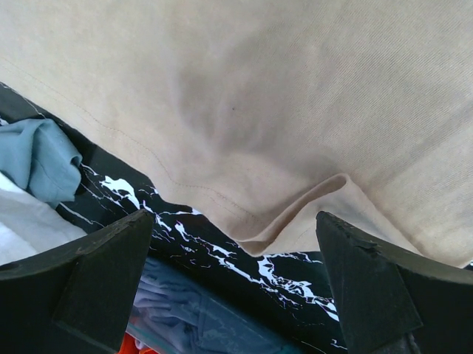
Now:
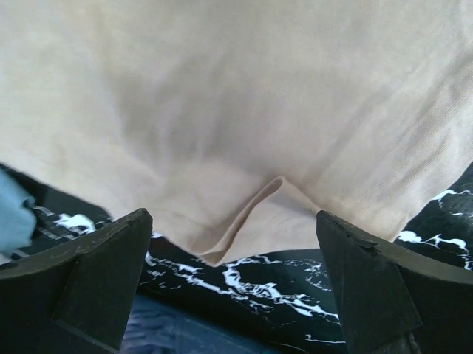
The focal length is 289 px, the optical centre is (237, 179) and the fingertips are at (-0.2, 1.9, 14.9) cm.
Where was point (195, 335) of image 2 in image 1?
[218, 315]
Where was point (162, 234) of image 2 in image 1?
[202, 213]
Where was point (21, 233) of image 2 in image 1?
[67, 188]
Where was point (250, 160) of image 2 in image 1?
[313, 150]
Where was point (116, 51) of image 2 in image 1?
[186, 11]
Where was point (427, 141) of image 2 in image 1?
out of view
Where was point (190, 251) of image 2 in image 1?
[229, 235]
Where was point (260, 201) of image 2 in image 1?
[317, 197]
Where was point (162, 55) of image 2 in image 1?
[236, 20]
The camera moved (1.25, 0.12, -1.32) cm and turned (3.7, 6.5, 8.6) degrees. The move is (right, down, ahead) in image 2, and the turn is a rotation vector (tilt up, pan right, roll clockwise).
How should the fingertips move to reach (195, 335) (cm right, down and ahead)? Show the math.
Same point in image 1: (218, 315)
Lens distortion: small
With the camera's turn undone = (218, 315) rotated by (-3.7, -6.5, -8.6) degrees = (207, 344)
Shift in x = 207 - 195 = 12 px
Pixels from centre = 207 - 237 = -30 px
Depth = (focal length * move right - pixels from centre * move ahead) / shift = (289 * 1.25 - (-30) * (-1.32)) / 12 = (361.25 - 39.6) / 12 = 321.65 / 12 = 26.8 cm
Right of the camera = (x - centre x) * depth / focal length = (195 - 237) * 26.8 / 289 = -3.9 cm
Down from the camera = (y - centre y) * depth / focal length = (335 - 179) * 26.8 / 289 = 14.5 cm
From the fingertips = (right, down, depth) - fingertips = (-3.9, 14.5, 26.8) - (-0.2, 1.9, 14.9) = (-3.7, 12.6, 11.9) cm
Would closing now pinch that exact spot? no
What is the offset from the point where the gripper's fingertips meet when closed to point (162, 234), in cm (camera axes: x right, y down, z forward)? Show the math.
Same point in image 1: (202, 213)
Lens distortion: small
With the camera's turn undone = (202, 213) rotated by (-3.7, -6.5, -8.6) degrees = (175, 240)
Shift in x = 175 - 162 = 13 px
Pixels from centre = 175 - 237 = -62 px
Depth = (focal length * move right - pixels from centre * move ahead) / shift = (289 * 1.25 - (-62) * (-1.32)) / 13 = (361.25 - 81.84) / 13 = 279.41 / 13 = 21.5 cm
Right of the camera = (x - centre x) * depth / focal length = (162 - 237) * 21.5 / 289 = -5.6 cm
Down from the camera = (y - centre y) * depth / focal length = (234 - 179) * 21.5 / 289 = 4.1 cm
From the fingertips = (right, down, depth) - fingertips = (-5.6, 4.1, 21.5) - (-0.2, 1.9, 14.9) = (-5.4, 2.2, 6.6) cm
Would closing now pinch that exact spot? no
